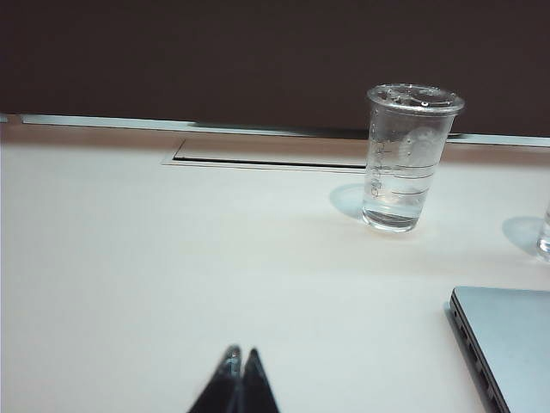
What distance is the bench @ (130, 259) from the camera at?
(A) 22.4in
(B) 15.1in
(B)
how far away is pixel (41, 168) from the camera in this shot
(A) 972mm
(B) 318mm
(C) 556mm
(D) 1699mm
(C)
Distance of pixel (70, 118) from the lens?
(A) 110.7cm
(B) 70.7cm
(B)
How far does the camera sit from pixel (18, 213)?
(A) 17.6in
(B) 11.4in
(A)
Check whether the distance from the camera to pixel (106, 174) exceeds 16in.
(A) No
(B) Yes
(B)
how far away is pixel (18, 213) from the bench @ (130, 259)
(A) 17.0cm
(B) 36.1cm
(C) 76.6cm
(A)
